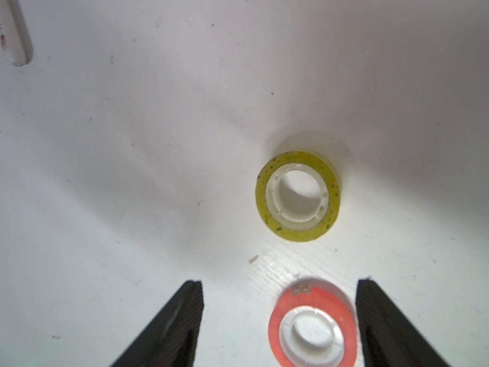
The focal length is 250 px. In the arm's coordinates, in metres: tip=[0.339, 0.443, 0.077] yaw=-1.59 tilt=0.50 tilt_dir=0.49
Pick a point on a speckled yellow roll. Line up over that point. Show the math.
Speckled yellow roll: at (299, 161)
Spot straight below the gripper: (299, 243)
Offset right in the picture ≈ 0.000 m
Offset up in the picture ≈ 0.043 m
Picture right, in the arm's axes = (cos(yaw), sin(yaw)) = (cos(-1.59), sin(-1.59)) = (-0.019, -1.000)
Picture up, in the arm's axes = (-sin(yaw), cos(yaw)) = (1.000, -0.019)
Move = offset right × picture right + offset up × picture up = 0.000 × (-0.019, -1.000) + 0.043 × (1.000, -0.019) = (0.043, -0.001) m
Target = tip + move = (0.339, 0.443) + (0.043, -0.001) = (0.382, 0.442) m
Distance to move = √(0.043² + (-0.001)²) = 0.043 m
Lined up to begin with (within 0.02 m)? 0.043 ≥ 0.02, so no
